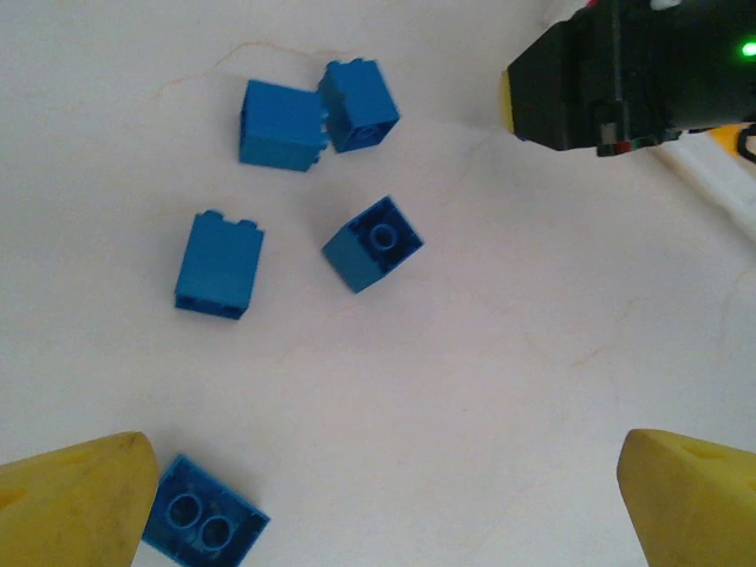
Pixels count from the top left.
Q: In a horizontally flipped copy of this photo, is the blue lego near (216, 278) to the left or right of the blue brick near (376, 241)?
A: Right
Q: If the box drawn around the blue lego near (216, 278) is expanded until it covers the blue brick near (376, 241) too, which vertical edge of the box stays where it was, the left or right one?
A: Left
